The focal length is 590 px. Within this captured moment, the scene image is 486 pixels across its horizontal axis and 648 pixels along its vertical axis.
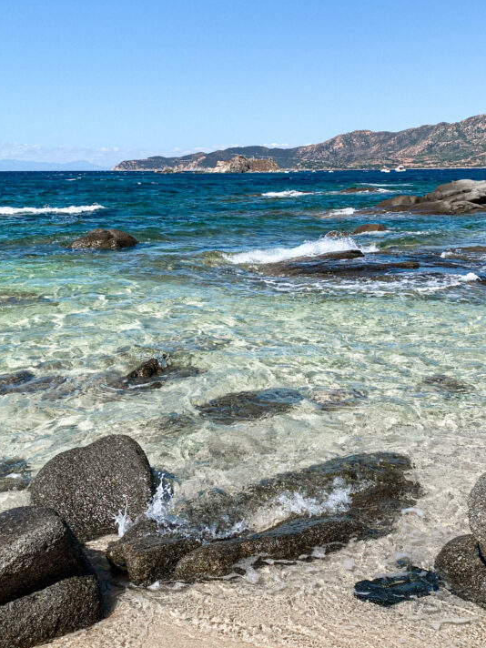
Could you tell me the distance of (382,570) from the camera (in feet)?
13.1

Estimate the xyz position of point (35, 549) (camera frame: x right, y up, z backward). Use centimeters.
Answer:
(-122, -132, -363)

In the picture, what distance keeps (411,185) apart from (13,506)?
78064 millimetres

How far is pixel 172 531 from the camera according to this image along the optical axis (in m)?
4.56

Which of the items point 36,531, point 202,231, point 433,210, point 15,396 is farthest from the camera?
point 433,210

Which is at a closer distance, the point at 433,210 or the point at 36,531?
the point at 36,531

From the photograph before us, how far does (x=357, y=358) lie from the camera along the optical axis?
8.79 meters

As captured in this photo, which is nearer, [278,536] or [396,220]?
[278,536]

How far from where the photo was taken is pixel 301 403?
7111mm

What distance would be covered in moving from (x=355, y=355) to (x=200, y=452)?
3.71 metres

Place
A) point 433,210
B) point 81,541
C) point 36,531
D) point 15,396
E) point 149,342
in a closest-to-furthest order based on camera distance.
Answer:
point 36,531 < point 81,541 < point 15,396 < point 149,342 < point 433,210

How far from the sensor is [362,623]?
3472 millimetres

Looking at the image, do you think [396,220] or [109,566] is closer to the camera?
[109,566]

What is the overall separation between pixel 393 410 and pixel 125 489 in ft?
10.7

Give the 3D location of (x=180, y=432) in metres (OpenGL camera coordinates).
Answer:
(-0.66, -1.17, -6.49)

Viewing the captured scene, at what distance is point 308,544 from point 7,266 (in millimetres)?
15591

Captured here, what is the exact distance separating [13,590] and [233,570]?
52.9 inches

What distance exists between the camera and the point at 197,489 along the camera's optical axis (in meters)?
5.31

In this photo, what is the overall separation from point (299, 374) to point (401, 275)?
8.07 metres

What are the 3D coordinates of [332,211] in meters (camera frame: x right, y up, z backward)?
(5.59, 7.00, -36.33)

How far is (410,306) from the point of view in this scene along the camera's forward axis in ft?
39.0

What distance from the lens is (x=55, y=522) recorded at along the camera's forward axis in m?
3.78

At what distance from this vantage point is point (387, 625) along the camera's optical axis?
11.3 feet
